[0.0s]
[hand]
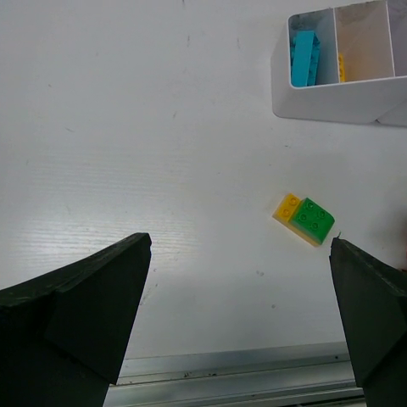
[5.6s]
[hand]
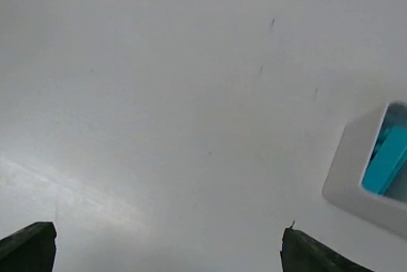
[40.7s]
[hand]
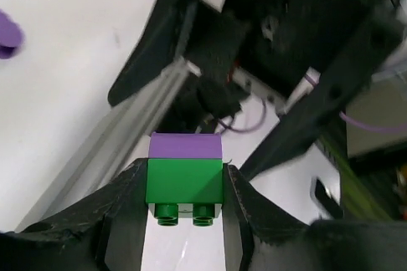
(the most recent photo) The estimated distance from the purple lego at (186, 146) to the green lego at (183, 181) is 15 mm.
